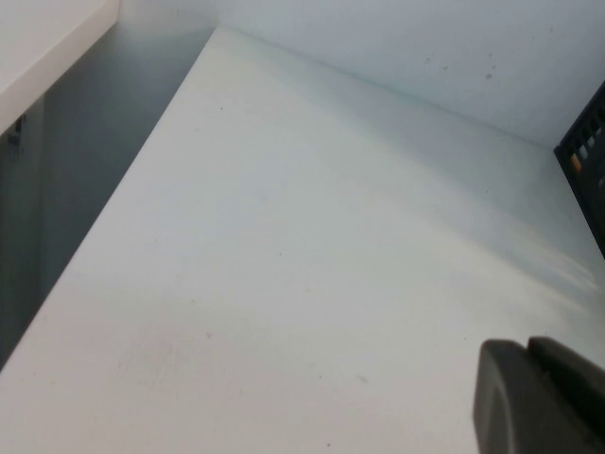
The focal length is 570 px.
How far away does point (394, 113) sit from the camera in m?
0.562

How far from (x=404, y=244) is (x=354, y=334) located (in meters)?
0.104

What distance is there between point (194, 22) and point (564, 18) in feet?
1.163

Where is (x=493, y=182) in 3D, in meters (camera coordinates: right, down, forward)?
(0.178, -0.048, 0.523)

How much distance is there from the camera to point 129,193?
354 mm

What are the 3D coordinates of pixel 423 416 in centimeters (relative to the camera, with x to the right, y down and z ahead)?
(6.6, 9.6, 30.1)

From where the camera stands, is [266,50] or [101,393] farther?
[266,50]

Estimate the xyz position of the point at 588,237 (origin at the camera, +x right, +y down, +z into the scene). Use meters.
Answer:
(0.252, 0.003, 0.501)

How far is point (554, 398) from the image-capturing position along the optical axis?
0.087 meters

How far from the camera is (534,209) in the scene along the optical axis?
0.509m

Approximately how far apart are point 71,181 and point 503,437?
744mm

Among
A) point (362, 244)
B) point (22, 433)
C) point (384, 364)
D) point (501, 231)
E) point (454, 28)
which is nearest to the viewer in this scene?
point (22, 433)

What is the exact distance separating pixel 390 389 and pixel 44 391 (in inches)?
6.70

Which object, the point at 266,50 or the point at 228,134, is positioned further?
the point at 266,50

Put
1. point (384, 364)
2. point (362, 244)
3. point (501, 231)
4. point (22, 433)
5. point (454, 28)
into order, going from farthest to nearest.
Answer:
point (454, 28)
point (501, 231)
point (362, 244)
point (384, 364)
point (22, 433)

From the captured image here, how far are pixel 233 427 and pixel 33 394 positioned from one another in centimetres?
8.7

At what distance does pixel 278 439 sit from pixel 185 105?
283 millimetres

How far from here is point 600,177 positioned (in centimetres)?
51.4

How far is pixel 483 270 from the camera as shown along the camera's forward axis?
416 millimetres

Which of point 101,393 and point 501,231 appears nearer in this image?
point 101,393

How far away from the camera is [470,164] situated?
534 millimetres

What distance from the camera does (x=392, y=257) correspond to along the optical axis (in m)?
0.392

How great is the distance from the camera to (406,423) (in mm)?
295
